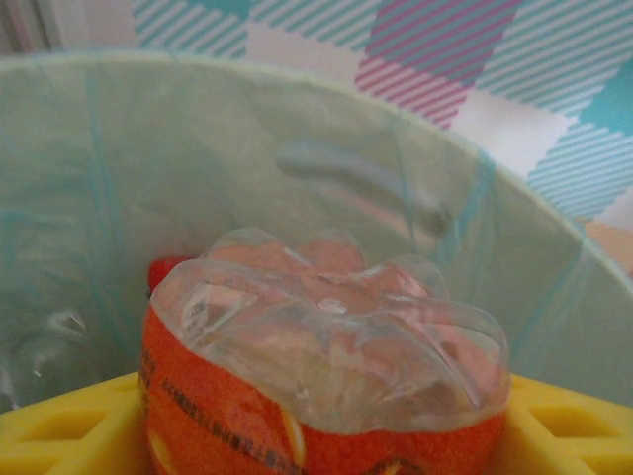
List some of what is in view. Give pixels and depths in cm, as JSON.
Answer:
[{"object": "orange-labelled bottle", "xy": [326, 336], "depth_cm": 6.4}, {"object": "bag", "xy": [89, 198], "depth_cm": 16.3}]

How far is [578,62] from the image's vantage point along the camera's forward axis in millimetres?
271

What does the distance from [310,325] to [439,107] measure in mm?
293

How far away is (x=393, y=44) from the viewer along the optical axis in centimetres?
28.0

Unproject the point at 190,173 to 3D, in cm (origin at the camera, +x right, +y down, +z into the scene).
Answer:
(-5.5, -3.0, 17.6)

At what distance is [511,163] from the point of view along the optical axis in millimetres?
340

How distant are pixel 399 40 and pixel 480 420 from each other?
0.912ft

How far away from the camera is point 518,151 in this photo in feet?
1.08

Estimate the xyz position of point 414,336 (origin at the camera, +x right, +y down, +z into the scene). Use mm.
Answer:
(18, 17, 68)

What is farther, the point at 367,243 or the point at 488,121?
the point at 488,121

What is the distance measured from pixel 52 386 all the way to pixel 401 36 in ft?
0.96

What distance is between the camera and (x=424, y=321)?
0.07 metres

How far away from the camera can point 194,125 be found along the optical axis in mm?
161

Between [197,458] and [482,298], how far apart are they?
0.14 m

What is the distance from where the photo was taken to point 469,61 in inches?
11.09

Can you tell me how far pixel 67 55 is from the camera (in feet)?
0.43

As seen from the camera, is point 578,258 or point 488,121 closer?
point 578,258

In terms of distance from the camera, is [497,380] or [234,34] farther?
[234,34]
